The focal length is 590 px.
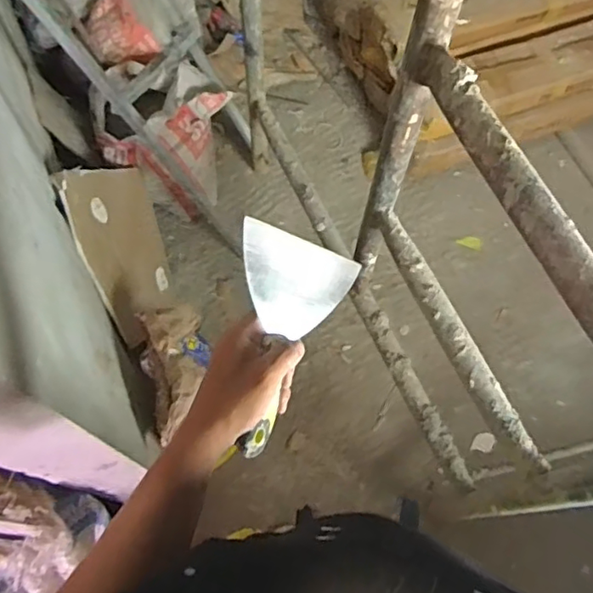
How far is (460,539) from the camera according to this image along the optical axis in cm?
152.9

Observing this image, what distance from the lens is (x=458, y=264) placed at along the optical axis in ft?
6.33

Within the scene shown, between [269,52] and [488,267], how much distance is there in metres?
1.09

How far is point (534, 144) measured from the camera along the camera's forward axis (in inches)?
80.18

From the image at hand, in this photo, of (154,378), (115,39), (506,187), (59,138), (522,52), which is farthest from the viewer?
(522,52)

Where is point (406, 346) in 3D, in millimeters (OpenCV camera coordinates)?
(317, 143, 1700)

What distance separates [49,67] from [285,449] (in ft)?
4.33

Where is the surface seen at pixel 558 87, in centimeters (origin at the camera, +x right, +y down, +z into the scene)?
(85.0, -67.6, 189.5)

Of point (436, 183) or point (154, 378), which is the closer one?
point (154, 378)

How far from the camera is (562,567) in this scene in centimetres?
147.5

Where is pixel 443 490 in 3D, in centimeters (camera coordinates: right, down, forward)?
(37.3, 49.4, 150.7)

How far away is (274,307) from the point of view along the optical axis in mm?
545

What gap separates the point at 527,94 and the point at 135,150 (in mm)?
1248

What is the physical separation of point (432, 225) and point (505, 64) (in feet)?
1.82

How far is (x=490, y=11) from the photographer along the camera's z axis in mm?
1887

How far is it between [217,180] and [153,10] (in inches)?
20.56

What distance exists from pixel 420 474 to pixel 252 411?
1177 mm

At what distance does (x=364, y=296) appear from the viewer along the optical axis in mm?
1354

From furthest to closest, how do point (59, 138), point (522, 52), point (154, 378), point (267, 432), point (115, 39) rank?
point (522, 52) > point (115, 39) > point (59, 138) > point (154, 378) > point (267, 432)

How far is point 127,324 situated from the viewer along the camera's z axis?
1386 millimetres

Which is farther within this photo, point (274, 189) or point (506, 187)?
point (274, 189)

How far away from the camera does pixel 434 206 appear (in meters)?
1.95

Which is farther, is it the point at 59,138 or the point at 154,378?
the point at 59,138
